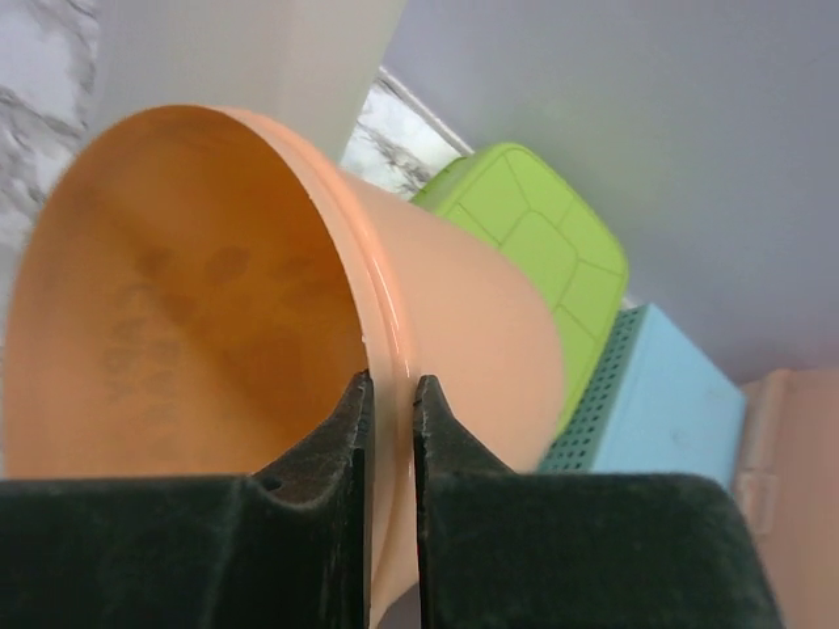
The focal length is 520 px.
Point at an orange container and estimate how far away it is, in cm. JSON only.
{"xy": [214, 275], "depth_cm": 26.6}
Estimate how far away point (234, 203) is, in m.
0.237
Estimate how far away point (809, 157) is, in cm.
49.9
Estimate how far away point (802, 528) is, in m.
0.505
